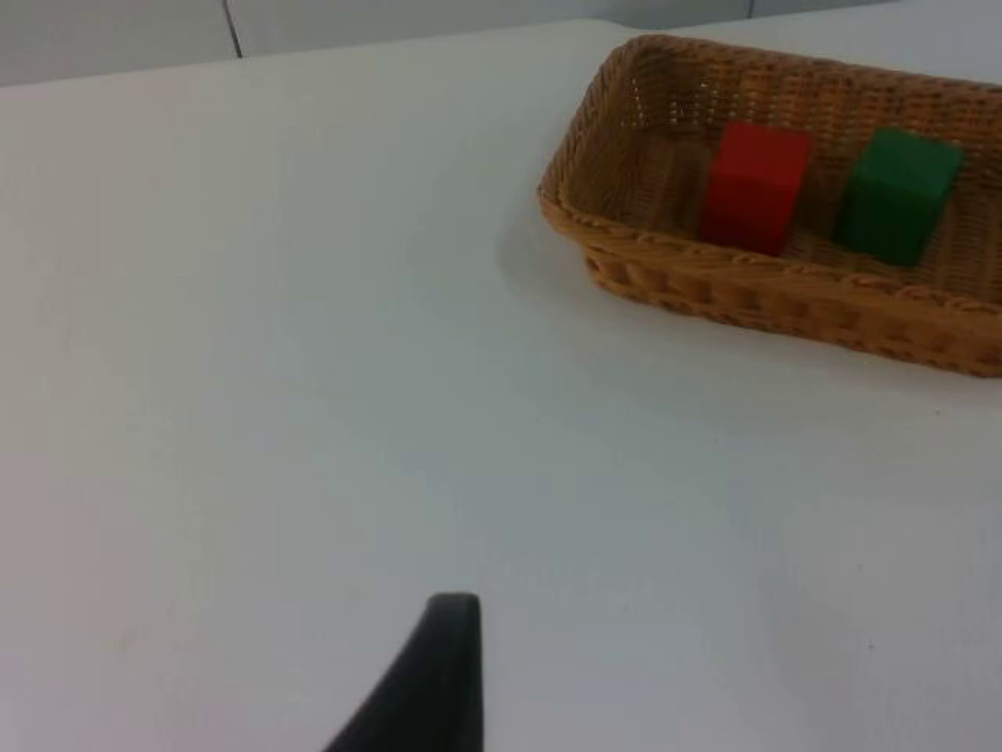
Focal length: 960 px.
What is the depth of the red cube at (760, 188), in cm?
50.7
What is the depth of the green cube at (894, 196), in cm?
50.3
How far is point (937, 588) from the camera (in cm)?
42.8
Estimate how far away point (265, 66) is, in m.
0.715
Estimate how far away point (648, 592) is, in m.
0.430
